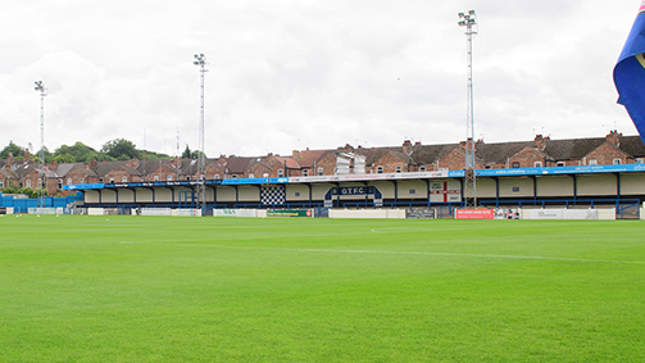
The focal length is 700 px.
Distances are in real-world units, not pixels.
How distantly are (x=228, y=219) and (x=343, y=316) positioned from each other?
51871mm

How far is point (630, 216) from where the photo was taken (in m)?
61.7

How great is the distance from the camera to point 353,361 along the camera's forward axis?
5865mm

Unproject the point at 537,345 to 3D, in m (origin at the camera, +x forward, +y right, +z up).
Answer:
(6.75, 1.95, -1.52)

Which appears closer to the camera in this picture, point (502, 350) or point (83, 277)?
point (502, 350)

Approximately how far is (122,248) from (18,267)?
6.72 m

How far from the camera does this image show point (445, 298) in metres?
9.93

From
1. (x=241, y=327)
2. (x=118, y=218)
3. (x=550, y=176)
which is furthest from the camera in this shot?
(x=550, y=176)

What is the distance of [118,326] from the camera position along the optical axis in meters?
7.16

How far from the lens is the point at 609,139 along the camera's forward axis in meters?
86.8

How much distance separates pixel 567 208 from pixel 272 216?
27.8 m

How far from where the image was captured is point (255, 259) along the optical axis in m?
16.5

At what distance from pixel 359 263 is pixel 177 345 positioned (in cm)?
963

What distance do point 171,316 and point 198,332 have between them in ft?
3.67

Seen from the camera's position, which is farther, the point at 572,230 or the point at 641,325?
the point at 572,230

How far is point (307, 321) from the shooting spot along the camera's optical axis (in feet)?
25.8

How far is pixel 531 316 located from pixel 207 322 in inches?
148

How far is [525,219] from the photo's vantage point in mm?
59326

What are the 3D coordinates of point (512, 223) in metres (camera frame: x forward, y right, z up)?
(48.66, 12.19, -2.92)

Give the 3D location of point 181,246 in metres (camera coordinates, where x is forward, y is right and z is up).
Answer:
(21.34, -4.37, -2.02)

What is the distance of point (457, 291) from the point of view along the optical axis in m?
10.7

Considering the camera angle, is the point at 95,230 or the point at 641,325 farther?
the point at 95,230

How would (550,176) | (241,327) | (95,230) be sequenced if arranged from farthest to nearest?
(550,176)
(95,230)
(241,327)
